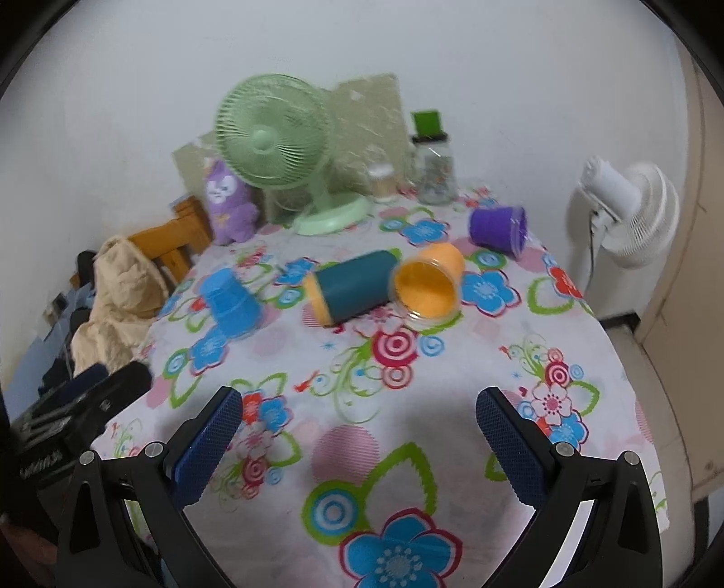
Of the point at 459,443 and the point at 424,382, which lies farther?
the point at 424,382

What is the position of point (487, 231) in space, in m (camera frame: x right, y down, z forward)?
(0.173, -0.106, 0.339)

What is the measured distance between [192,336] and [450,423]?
388 millimetres

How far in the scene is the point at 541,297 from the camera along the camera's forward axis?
27.8cm

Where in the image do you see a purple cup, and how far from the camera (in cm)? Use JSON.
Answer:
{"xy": [497, 225], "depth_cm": 32.1}

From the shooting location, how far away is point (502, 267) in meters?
0.333

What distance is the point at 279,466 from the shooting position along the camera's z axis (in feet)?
0.694

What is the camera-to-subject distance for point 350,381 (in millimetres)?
265

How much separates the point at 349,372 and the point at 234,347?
0.171 metres

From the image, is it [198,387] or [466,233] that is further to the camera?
[466,233]

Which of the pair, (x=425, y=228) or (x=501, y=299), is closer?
(x=501, y=299)

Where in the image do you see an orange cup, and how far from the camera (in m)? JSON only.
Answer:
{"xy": [427, 281], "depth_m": 0.296}

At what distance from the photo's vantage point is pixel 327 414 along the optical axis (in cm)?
24.4

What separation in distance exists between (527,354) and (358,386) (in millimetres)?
168

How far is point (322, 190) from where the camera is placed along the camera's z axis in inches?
20.96

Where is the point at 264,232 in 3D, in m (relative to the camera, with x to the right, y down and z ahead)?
(-0.228, -0.184, 0.621)

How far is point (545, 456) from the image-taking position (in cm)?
6.1

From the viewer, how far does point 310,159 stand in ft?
1.341

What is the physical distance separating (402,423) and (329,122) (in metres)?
0.422
